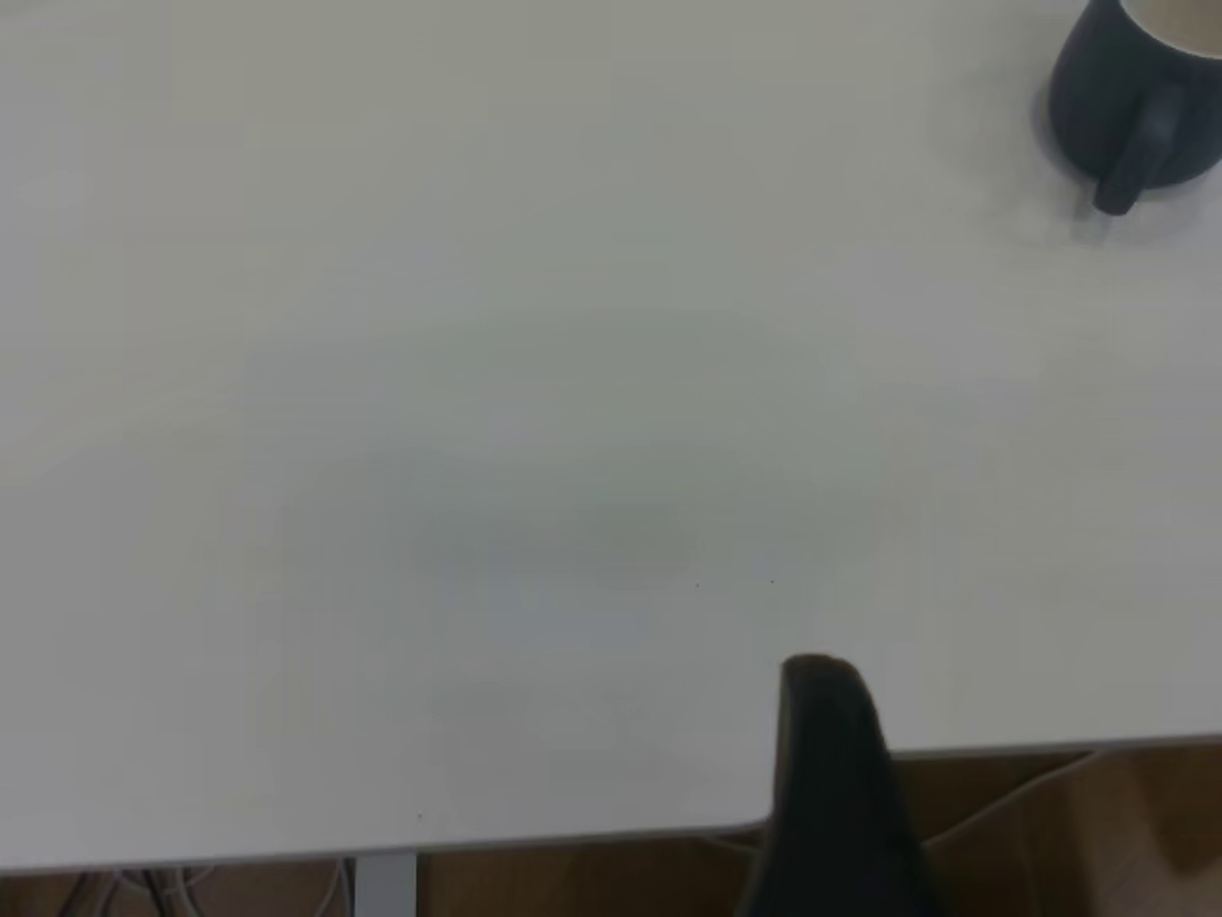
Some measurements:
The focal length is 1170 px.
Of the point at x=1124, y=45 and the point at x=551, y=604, the point at x=1124, y=45 is higher.
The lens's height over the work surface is 18 in.
